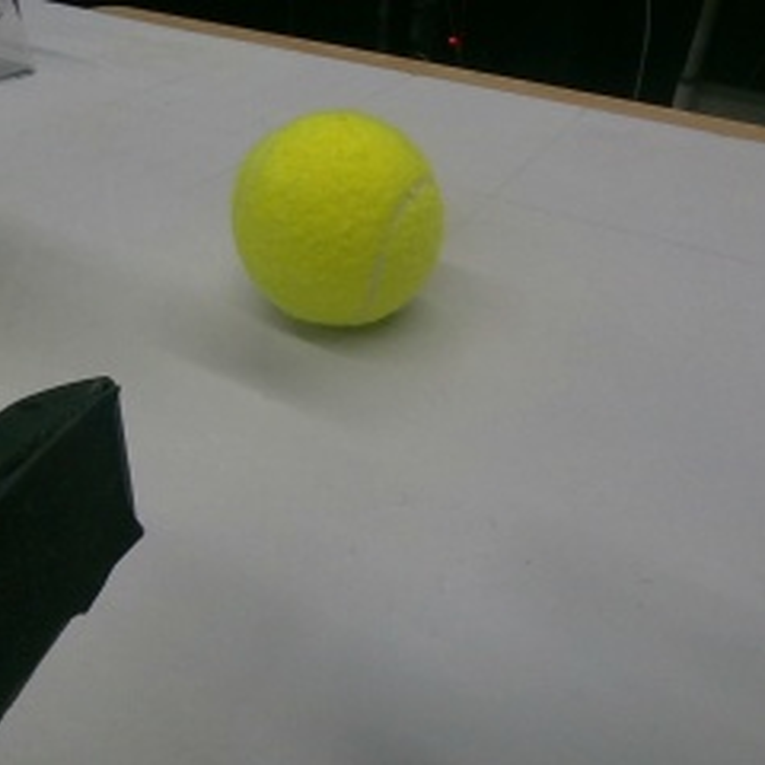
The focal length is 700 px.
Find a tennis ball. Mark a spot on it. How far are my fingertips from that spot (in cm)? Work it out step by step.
Where the fingertips would meet: at (464, 422), depth ≈ 11.2 cm
Tennis ball: at (339, 208), depth ≈ 19.1 cm
Forward = object depth - fingertip depth = 19.1 - 11.2 = 7.9 cm
Right of the fingertips ≈ -2.8 cm
Down from the fingertips ≈ -5.4 cm
Total distance = √(forward² + right² + down²) = √(7.9² + (-2.8)² + (-5.4)²) = 10.0 cm
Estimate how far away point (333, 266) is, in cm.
19.7
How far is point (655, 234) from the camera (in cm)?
29.5
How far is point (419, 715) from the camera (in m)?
0.135
